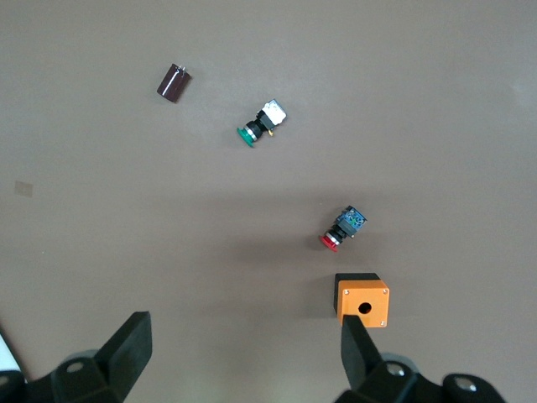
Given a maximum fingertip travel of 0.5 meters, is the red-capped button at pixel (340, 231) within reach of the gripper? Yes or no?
Yes
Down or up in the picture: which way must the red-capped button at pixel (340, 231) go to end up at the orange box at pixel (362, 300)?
down
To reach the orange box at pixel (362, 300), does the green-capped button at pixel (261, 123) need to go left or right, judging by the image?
right
